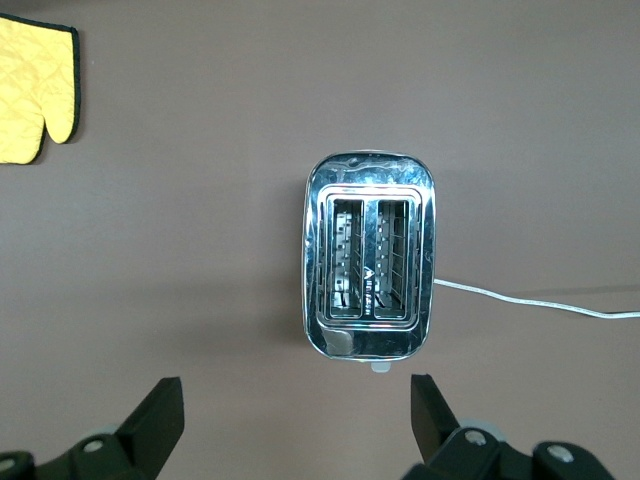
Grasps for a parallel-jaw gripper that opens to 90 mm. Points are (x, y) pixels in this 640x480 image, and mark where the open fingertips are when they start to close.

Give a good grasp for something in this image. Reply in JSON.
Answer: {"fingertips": [[349, 255], [382, 255]]}

